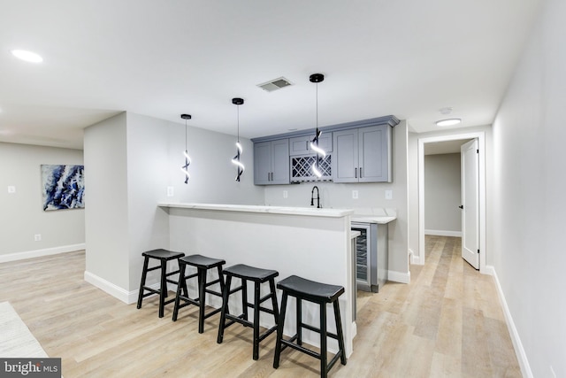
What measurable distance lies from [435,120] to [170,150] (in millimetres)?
3659

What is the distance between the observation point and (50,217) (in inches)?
221

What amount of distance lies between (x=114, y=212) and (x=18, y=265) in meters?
3.14

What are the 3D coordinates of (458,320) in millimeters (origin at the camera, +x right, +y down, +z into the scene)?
(1741, 1307, 2730)

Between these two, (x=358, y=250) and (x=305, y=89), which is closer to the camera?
(x=305, y=89)

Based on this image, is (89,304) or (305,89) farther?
(89,304)

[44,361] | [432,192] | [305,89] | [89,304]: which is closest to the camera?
[44,361]

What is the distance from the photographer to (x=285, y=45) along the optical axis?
181cm

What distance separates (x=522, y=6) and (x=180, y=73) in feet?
7.30

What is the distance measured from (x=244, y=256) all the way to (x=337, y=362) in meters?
1.22

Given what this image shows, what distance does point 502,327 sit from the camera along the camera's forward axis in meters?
2.58

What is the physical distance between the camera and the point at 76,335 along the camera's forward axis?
2.55 meters

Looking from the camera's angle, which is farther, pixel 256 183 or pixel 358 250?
pixel 256 183

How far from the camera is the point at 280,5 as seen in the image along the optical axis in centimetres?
142

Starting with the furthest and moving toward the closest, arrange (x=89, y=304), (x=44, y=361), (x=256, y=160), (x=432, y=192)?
(x=432, y=192), (x=256, y=160), (x=89, y=304), (x=44, y=361)

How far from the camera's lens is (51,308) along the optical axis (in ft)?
10.3

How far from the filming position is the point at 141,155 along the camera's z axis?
337 cm

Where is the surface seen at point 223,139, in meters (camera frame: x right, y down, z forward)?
(-0.99, -0.82, 4.56)

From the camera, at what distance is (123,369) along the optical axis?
2057 millimetres

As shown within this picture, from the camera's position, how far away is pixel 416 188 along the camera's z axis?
4680mm

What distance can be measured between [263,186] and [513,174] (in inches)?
149

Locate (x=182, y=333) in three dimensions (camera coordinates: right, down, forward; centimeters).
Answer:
(-94, 135, 257)

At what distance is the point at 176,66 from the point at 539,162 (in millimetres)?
2494
